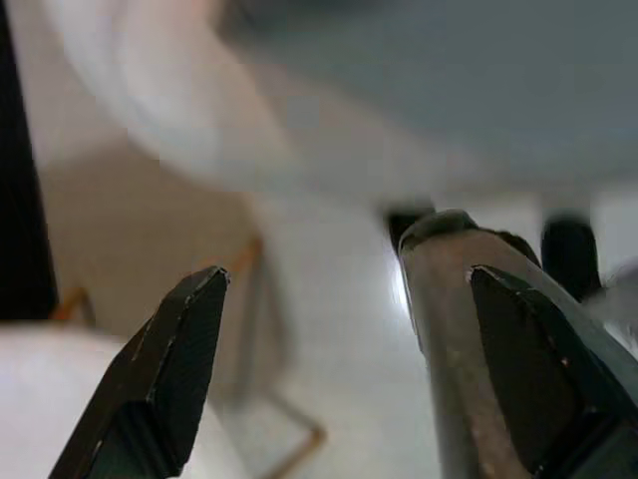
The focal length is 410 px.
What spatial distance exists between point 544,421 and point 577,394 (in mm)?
11

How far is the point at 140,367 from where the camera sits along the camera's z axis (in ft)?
0.23

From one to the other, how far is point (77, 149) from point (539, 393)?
915mm

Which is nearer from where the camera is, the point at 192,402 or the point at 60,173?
the point at 192,402

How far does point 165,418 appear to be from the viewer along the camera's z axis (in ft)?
0.23

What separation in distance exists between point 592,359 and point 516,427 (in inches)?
0.90

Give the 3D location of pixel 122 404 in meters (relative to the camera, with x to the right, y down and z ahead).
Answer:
(-0.032, 0.027, 0.065)

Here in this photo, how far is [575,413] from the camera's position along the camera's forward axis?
0.07m

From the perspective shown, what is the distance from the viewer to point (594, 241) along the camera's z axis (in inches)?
21.28

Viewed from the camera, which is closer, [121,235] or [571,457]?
[571,457]

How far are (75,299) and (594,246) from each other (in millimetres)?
926

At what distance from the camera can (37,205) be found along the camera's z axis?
0.82m

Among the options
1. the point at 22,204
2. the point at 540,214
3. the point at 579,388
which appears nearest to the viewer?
the point at 579,388

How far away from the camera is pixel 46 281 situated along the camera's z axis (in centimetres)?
83.7

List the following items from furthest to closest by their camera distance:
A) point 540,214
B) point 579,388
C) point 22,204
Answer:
point 22,204 > point 540,214 > point 579,388

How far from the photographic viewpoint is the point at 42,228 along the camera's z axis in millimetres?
832

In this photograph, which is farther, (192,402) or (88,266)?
(88,266)

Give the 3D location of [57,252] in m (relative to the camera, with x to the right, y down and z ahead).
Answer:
(-0.556, 0.031, 0.844)

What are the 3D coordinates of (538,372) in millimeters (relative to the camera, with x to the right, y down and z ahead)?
(42, 26, 78)

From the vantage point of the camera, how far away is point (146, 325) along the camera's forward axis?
80 millimetres

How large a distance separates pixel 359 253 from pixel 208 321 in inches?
21.67

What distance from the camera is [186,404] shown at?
8.0 centimetres
